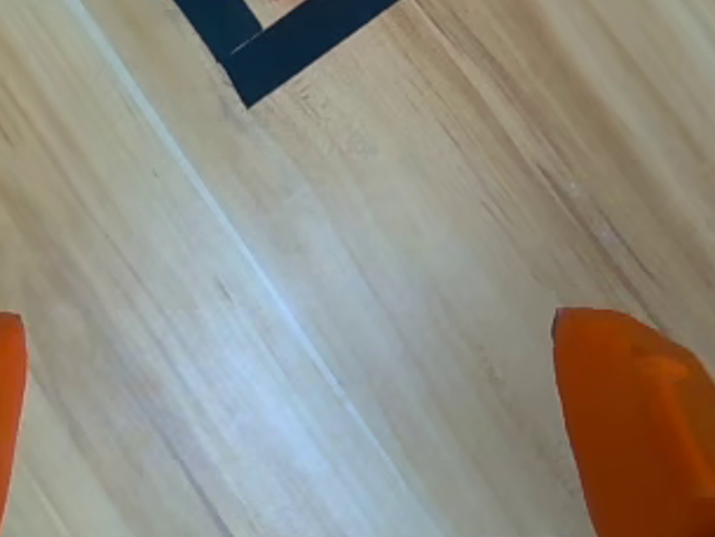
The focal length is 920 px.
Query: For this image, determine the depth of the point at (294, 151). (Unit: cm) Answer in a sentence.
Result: The distance from the camera to the point at (294, 151) is 31.8cm.
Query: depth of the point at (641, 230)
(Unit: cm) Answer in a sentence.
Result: From the look of it, the point at (641, 230) is 30.6cm from the camera.
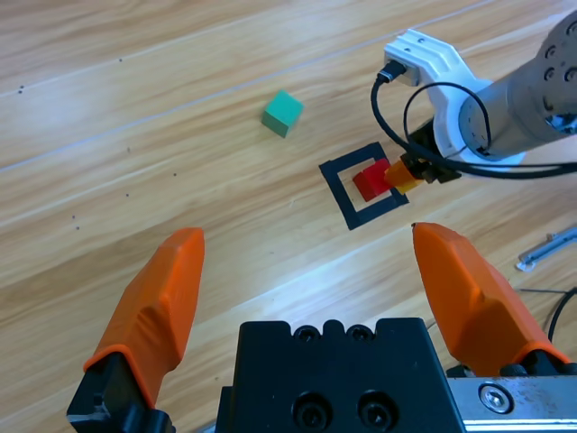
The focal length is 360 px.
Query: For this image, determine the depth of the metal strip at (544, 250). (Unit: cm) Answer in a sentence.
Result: The distance from the camera to the metal strip at (544, 250) is 51.9cm.
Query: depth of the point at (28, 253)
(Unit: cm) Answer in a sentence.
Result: From the look of it, the point at (28, 253) is 43.6cm from the camera.
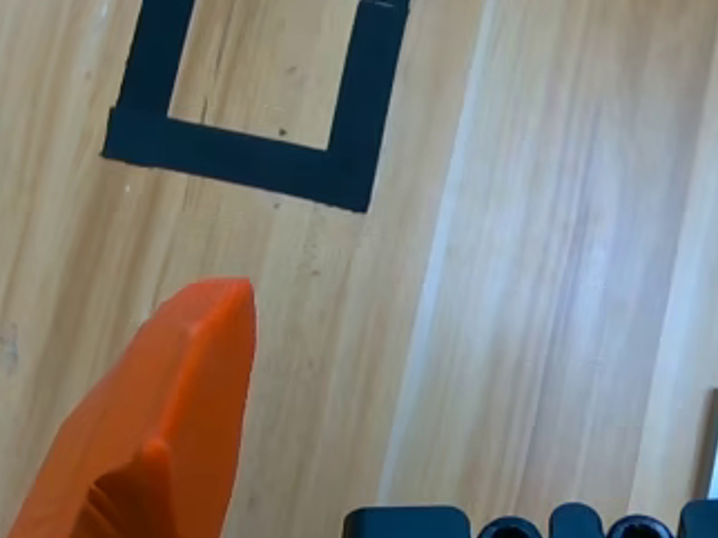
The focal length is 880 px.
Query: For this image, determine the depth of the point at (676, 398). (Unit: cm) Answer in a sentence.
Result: The distance from the camera to the point at (676, 398) is 31.8cm.
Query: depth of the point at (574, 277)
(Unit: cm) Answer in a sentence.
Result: From the look of it, the point at (574, 277) is 32.5cm from the camera.
